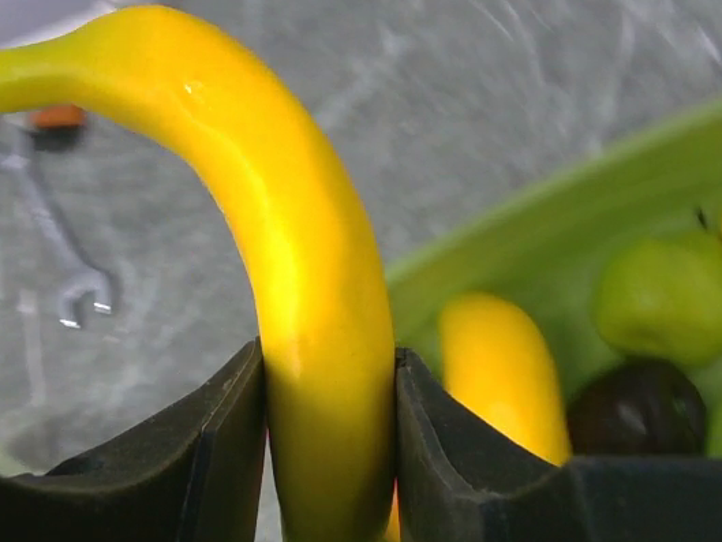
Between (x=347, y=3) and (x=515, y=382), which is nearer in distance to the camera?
(x=515, y=382)

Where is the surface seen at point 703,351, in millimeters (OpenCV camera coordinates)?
(174, 41, 299)

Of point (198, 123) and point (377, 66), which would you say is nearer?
point (198, 123)

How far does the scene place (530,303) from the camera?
0.366m

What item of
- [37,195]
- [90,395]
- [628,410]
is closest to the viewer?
[628,410]

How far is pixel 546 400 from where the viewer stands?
30.2 cm

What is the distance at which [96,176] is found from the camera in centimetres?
50.3

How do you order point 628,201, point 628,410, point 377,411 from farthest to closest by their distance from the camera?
1. point 628,201
2. point 628,410
3. point 377,411

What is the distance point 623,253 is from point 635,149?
0.178ft

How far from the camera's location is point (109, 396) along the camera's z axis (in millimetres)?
429

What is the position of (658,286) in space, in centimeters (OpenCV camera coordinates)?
(14.9, 0.8, 29.8)

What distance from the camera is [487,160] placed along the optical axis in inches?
16.31

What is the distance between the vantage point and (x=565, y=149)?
402 millimetres

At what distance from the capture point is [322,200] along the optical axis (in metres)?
0.126

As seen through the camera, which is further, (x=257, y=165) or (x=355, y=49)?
(x=355, y=49)

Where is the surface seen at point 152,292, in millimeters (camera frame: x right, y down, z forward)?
(-159, 17, 449)

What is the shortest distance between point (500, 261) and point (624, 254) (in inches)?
2.64

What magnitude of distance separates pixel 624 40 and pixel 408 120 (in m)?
0.159

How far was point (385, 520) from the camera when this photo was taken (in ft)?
0.435

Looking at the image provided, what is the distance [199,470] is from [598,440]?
259mm

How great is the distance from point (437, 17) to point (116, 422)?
0.390 m

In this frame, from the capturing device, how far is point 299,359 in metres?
0.122

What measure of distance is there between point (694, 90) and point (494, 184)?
5.60 inches
